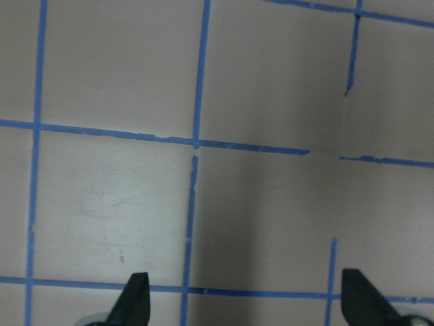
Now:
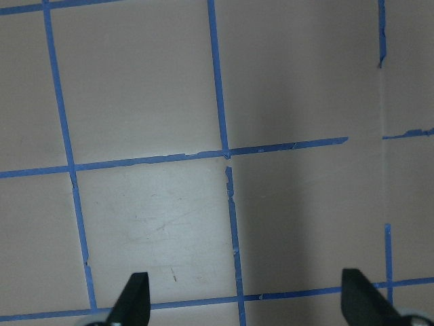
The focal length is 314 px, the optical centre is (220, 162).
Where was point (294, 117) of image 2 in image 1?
[266, 121]
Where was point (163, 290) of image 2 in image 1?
[107, 269]
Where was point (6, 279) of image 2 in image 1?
out of view
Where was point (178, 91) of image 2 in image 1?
[161, 73]
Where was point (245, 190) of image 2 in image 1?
[208, 182]
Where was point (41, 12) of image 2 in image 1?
out of view
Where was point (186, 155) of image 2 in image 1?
[156, 136]
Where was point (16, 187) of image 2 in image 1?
out of view
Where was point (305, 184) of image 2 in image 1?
[265, 186]
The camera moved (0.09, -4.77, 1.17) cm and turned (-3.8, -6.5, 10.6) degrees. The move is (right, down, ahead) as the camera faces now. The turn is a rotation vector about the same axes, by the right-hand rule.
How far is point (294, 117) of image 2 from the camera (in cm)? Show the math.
Same point in image 1: (266, 121)
Lens distortion: small
Corrected for the turn = (266, 121) rotated by (3.8, 6.5, -10.6) degrees = (293, 87)
Disparity in y = 87 - 117 = -30 px
Pixels from centre = 87 - 162 = -75 px
Depth = (focal length * move down - pixels from centre * move ahead) / disparity = (314 * (-4.77) - (-75) * 1.17) / (-30) = (-1497.78 - (-87.75)) / (-30) = -1410.03 / (-30) = 47.0 cm
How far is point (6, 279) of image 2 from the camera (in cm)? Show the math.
Same point in image 1: out of view, so can't triangulate
Depth by eye: about 51.4 cm
